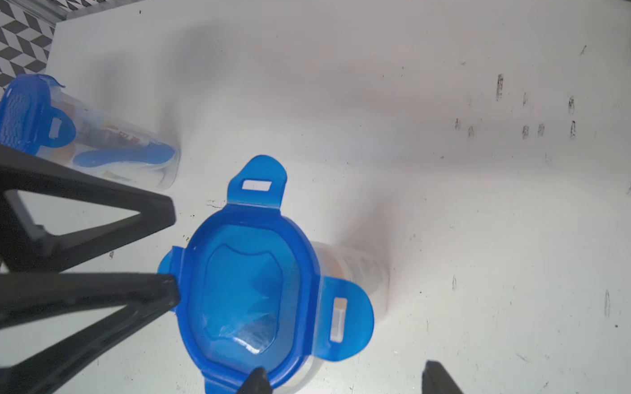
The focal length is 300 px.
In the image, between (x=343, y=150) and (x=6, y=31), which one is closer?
(x=343, y=150)

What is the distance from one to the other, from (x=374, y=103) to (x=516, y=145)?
12.7 cm

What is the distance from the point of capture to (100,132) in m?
0.322

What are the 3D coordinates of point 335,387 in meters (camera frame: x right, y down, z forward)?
(0.018, 0.160, 0.261)

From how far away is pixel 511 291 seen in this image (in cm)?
21.7

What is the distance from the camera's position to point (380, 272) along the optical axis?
0.251m

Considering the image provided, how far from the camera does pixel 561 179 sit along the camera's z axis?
21.7cm

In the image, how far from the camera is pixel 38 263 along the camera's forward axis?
0.493ft

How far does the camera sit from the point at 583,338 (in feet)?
0.633

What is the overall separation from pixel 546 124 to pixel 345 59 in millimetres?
191

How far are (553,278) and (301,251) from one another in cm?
19.5

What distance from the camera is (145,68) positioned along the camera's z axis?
0.483 metres

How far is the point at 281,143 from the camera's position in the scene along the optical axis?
1.103 feet

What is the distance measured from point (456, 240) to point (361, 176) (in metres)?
0.099

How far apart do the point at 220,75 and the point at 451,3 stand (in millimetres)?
276

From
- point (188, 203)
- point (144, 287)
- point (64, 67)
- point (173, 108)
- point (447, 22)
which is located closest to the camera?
point (144, 287)

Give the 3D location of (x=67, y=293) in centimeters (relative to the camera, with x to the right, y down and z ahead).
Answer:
(-8.3, 3.0, 10.3)

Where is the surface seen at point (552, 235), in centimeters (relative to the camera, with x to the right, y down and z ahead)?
(17.5, 2.6, 21.2)

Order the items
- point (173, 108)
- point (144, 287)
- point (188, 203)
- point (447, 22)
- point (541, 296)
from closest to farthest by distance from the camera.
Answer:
1. point (144, 287)
2. point (541, 296)
3. point (447, 22)
4. point (188, 203)
5. point (173, 108)

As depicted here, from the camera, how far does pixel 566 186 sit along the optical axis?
0.215 meters

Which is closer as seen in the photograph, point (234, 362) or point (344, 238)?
point (234, 362)

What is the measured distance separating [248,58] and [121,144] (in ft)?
0.571

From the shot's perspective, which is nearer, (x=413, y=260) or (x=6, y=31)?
(x=413, y=260)
